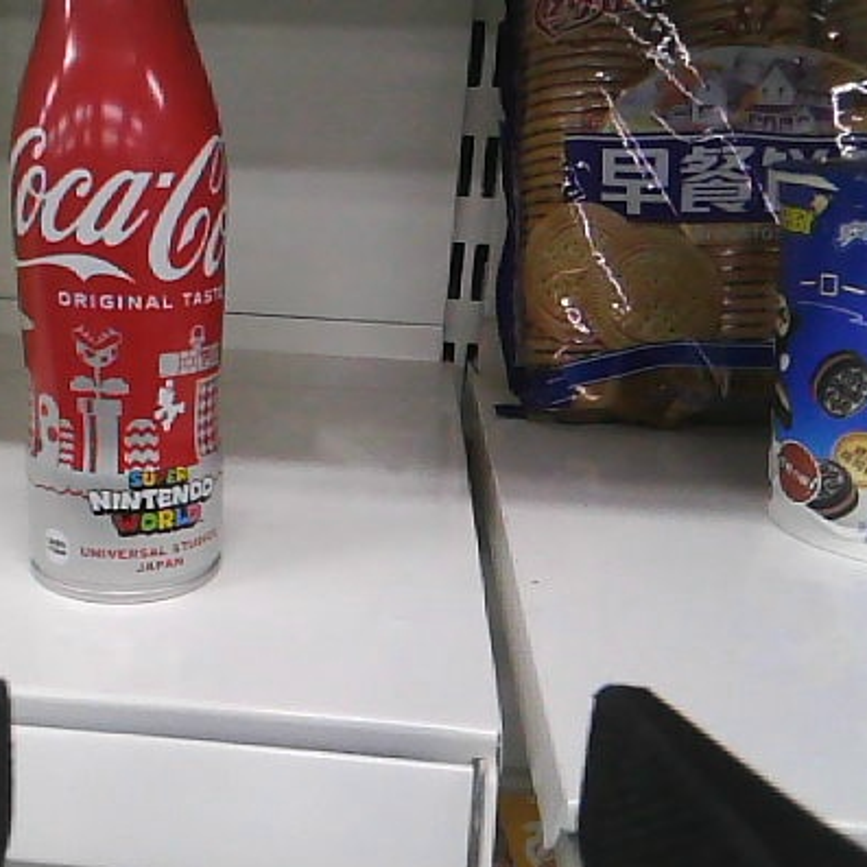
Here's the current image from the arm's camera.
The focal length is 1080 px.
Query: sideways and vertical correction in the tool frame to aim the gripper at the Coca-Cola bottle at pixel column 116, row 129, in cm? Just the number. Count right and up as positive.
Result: [-4.0, 5.9]
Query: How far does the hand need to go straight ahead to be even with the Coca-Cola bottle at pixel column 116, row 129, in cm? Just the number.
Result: 15.1
